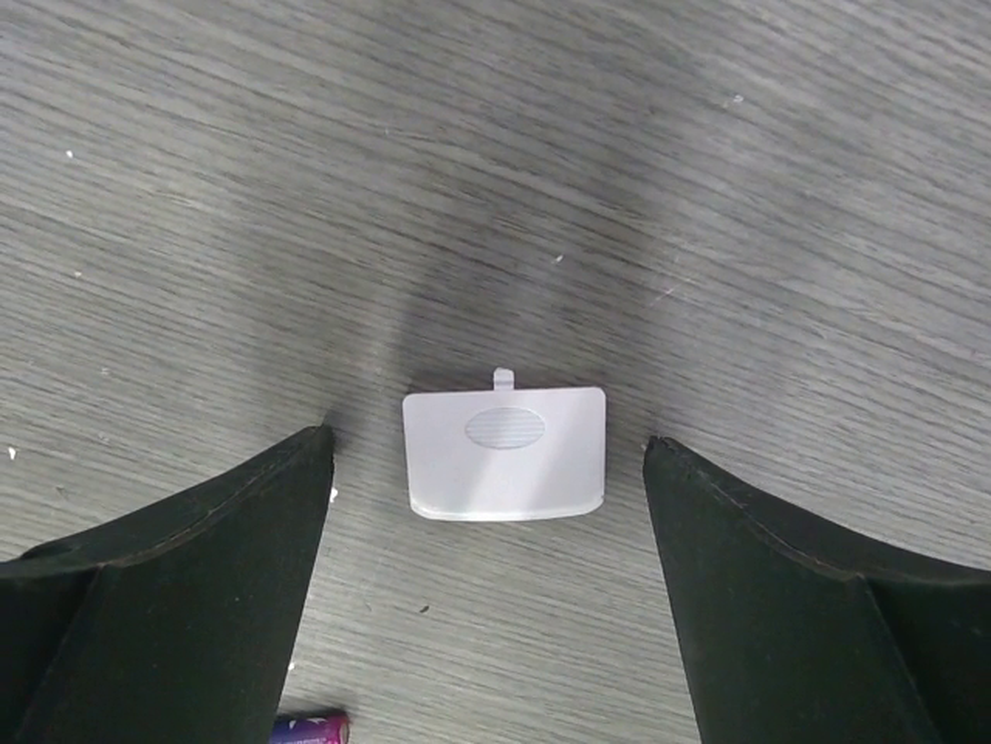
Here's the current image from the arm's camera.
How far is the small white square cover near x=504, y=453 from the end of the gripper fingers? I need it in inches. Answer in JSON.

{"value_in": 0.2}

